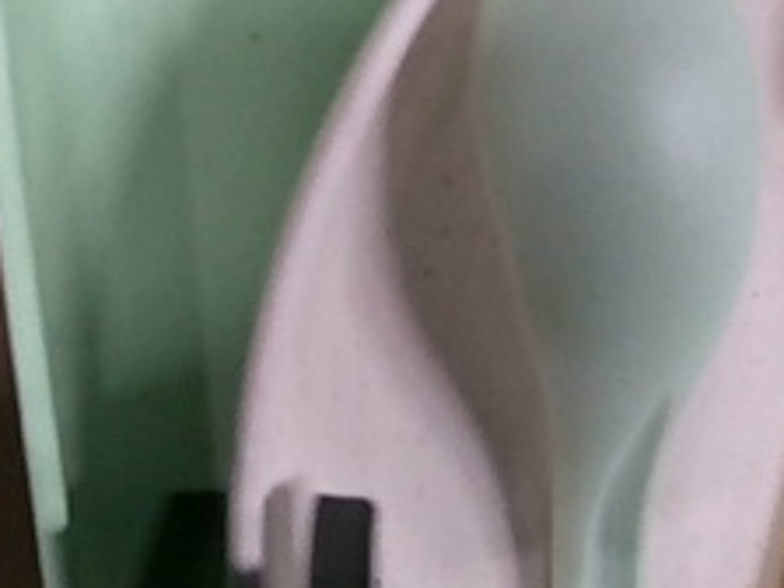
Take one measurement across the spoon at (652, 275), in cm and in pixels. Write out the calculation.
Physical size ≈ 2.7 cm
Opposite edges: (520, 294), (745, 263)
Size in pixels = √((745 - 520)² + (294 - 263)²) = 227 px
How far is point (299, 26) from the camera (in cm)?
15.7
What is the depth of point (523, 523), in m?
0.178
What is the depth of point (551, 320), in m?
0.158
